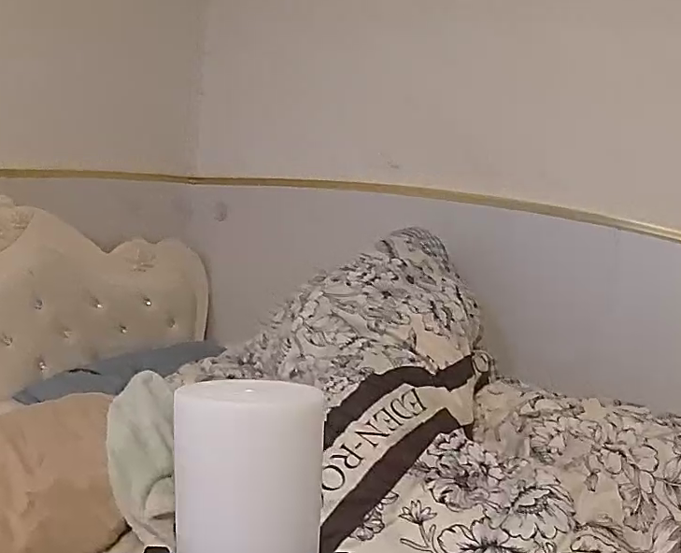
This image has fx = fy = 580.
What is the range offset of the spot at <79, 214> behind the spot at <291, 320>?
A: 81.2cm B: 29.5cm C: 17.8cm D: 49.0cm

D

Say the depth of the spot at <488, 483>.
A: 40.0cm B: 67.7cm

B

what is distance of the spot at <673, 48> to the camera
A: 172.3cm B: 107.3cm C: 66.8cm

B

